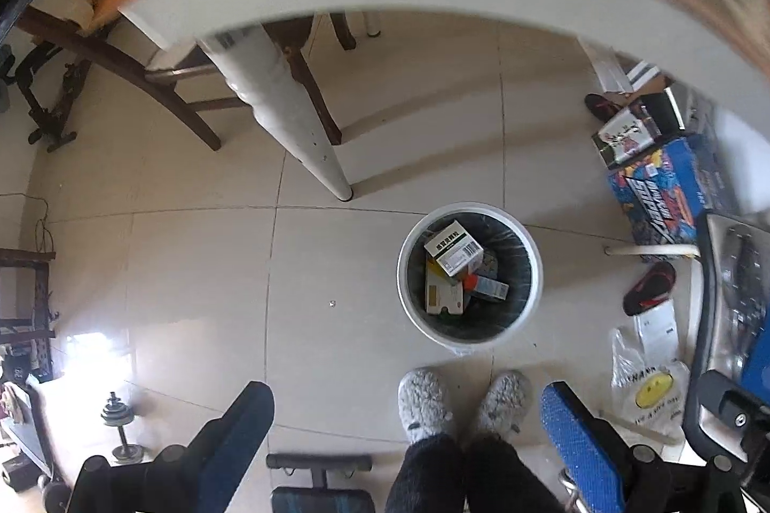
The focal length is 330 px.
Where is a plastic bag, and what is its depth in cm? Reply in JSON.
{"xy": [647, 392], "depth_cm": 67.7}
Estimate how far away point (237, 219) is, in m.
0.80
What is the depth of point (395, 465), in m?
0.79
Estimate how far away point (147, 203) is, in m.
0.81
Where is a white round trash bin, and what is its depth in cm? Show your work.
Position in the image: (487, 325)
Endpoints: (417, 223), (521, 327)
Span in pixels = √((521 − 417)² + (327 − 223)²) = 147 px
Actual span ≈ 24.8 cm
Distance = focal length × actual span ÷ span in pixels = 330 × 24.8 ÷ 147 = 55.7 cm
